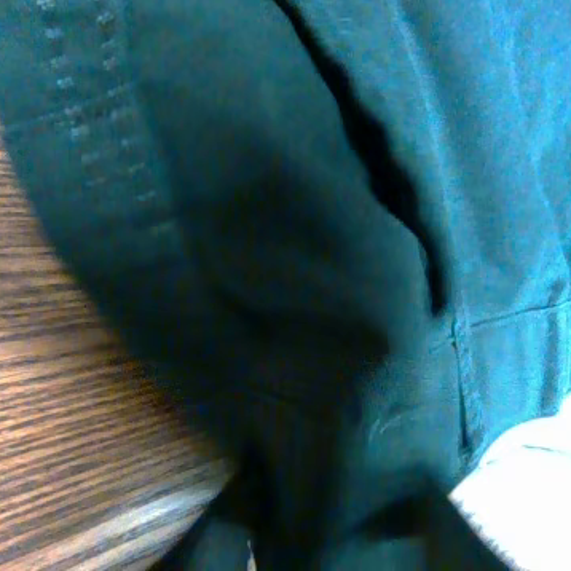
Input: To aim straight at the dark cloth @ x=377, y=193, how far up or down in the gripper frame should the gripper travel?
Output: Up by 3.8 cm
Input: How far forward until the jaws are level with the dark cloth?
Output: 4.7 cm
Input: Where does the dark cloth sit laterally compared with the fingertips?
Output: Right by 1.0 cm
